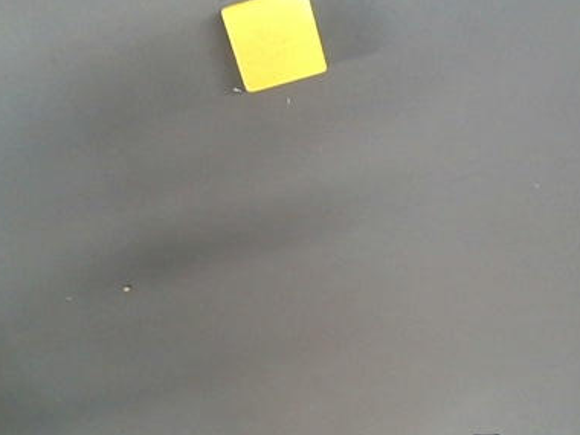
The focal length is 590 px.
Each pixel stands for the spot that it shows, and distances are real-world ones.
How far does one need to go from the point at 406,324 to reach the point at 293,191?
14.4 cm

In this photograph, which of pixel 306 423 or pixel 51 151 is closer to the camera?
pixel 51 151

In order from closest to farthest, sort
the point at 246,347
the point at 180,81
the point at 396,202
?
the point at 180,81
the point at 396,202
the point at 246,347

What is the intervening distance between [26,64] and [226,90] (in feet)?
0.423

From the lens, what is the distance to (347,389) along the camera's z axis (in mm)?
493

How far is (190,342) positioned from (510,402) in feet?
0.914

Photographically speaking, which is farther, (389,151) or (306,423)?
(306,423)

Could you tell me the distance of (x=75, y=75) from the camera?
400 millimetres

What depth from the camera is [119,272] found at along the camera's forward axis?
45.4 cm

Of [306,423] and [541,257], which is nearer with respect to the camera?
[541,257]

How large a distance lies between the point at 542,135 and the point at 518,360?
194mm

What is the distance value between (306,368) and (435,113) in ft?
0.753

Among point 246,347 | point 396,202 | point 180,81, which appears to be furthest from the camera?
point 246,347

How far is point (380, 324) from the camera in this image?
0.468 meters

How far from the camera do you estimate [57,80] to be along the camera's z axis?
40.2 cm

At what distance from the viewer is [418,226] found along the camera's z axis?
43.6 centimetres

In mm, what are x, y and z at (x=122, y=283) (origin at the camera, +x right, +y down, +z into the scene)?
(-126, 50, 457)

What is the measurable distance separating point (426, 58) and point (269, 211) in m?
0.153

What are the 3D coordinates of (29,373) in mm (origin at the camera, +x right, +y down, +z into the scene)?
(-209, 126, 489)

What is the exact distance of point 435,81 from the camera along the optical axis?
39.7 cm

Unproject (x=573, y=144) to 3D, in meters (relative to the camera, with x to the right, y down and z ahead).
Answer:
(0.204, -0.053, 0.410)

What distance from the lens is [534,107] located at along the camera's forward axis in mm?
401

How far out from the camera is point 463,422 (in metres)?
0.505
